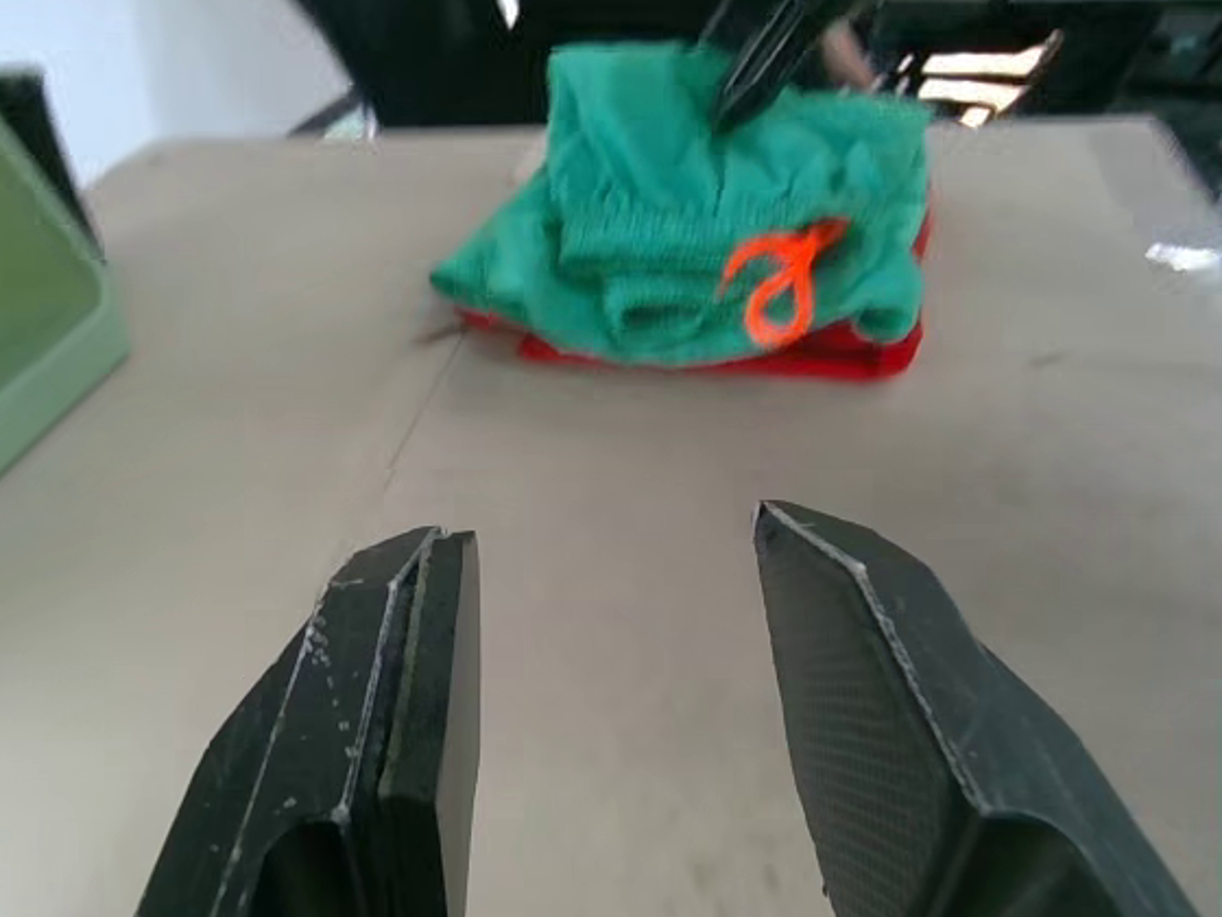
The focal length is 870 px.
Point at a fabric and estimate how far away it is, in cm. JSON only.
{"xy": [607, 252], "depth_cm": 38.0}
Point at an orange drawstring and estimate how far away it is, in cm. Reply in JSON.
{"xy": [793, 252], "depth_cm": 36.2}
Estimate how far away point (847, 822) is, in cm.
7.3
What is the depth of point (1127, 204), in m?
0.47
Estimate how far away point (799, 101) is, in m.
0.39
